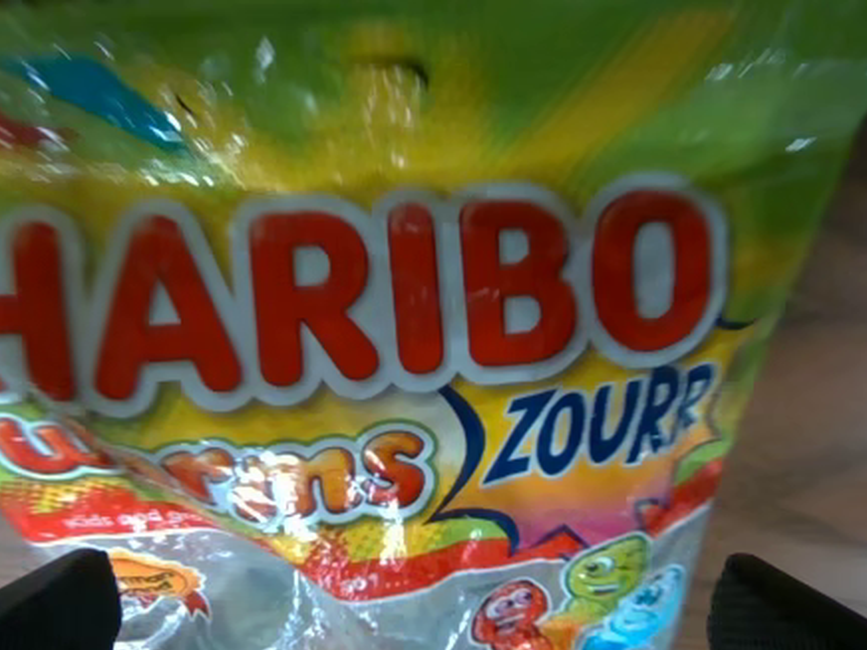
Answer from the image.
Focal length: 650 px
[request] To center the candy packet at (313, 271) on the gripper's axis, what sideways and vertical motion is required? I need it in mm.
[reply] Move 12 mm left and 45 mm up.
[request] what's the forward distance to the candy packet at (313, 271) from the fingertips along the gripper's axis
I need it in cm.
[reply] 1.1 cm more.
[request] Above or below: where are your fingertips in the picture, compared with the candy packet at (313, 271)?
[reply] In the picture, the fingertips are below the candy packet at (313, 271).
